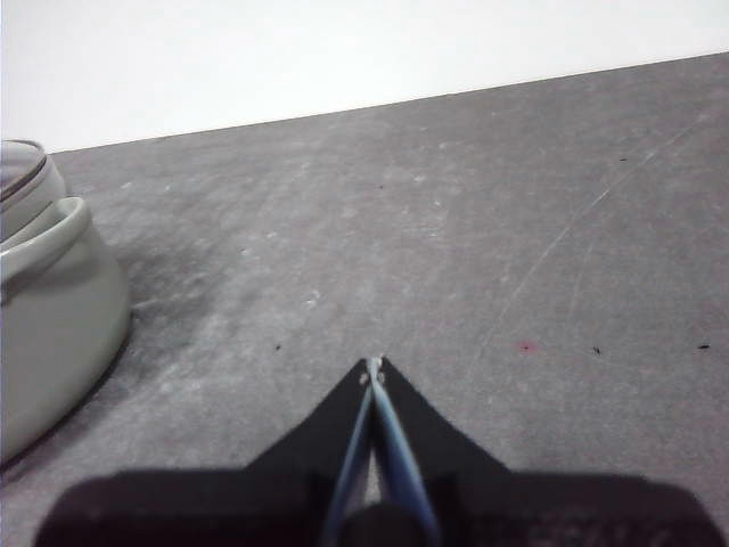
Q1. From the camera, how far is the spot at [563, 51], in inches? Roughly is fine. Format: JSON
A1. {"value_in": 27}

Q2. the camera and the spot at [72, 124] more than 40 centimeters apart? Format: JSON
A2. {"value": true}

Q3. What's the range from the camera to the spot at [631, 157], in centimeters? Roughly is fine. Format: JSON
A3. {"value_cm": 46}

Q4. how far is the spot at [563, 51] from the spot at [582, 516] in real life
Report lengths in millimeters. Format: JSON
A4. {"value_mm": 732}

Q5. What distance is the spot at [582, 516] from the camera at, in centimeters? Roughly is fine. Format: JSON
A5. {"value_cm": 5}

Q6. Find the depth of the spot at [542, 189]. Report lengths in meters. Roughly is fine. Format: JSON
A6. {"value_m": 0.44}

